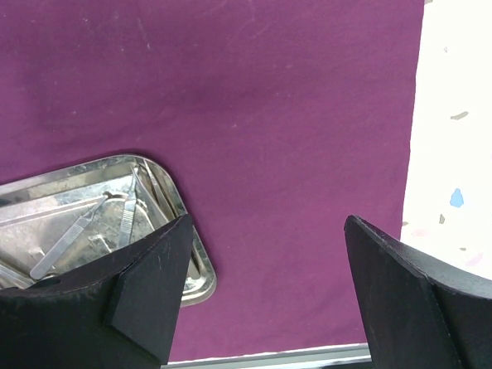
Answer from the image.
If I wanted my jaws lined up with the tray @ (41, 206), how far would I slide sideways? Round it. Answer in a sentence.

Relative to the jaws, the side-to-side position of the tray @ (41, 206) is 19 centimeters to the left.

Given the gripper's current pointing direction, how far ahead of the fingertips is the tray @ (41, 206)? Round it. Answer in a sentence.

The tray @ (41, 206) lies ahead of the gripper tips, along the gripper axis, by 8 centimeters.

